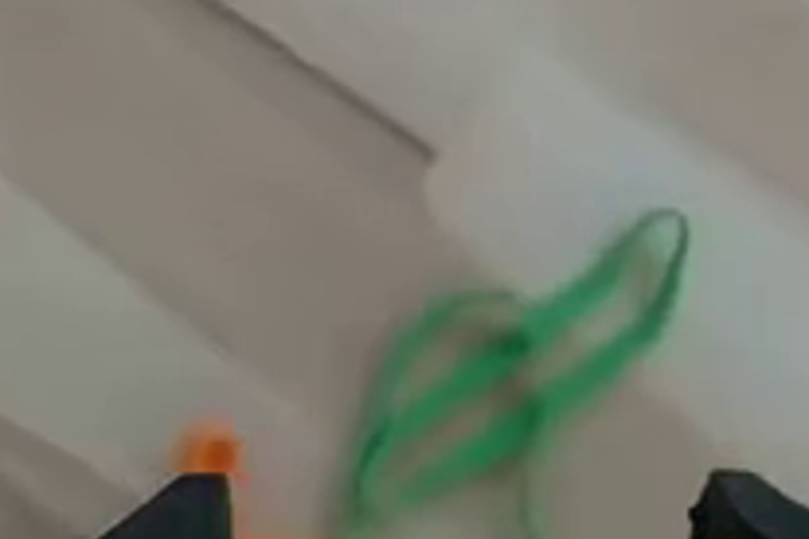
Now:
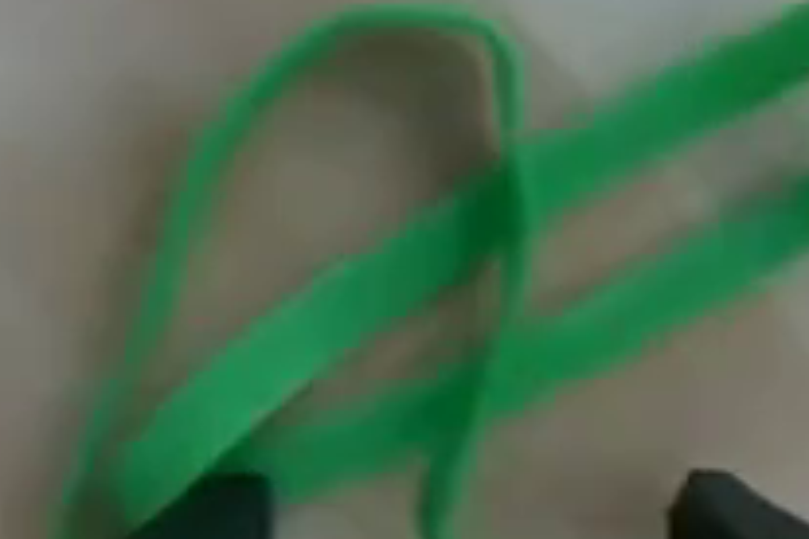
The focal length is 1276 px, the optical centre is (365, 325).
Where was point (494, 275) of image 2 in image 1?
[514, 380]
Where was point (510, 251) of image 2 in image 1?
[528, 358]
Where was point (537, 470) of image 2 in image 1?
[552, 469]
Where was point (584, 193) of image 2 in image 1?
[546, 340]
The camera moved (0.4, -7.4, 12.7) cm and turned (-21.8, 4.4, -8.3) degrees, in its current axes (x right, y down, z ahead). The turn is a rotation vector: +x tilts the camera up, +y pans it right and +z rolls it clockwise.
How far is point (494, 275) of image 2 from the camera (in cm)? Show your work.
In image 1: (514, 380)
Lens distortion: small
Corrected for the turn = (514, 380) rotated by (21.8, -4.4, 8.3) degrees = (447, -104)
Disparity in y = -104 - 275 = -379 px
Pixels from centre = -104 - 325 = -429 px
Depth = (focal length × move down - pixels from centre × move ahead) / disparity = (1276 × (-7.4) - (-429) × 12.7) / (-379) = (-9442.4 - (-5448.3)) / (-379) = -3994.1 / (-379) = 10.5 cm
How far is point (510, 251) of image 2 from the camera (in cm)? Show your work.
In image 1: (528, 358)
Lens distortion: small
Corrected for the turn = (528, 358) rotated by (21.8, -4.4, 8.3) degrees = (465, -126)
Disparity in y = -126 - 251 = -377 px
Pixels from centre = -126 - 325 = -451 px
Depth = (focal length × move down - pixels from centre × move ahead) / disparity = (1276 × (-7.4) - (-451) × 12.7) / (-377) = (-9442.4 - (-5727.7)) / (-377) = -3714.7 / (-377) = 9.9 cm
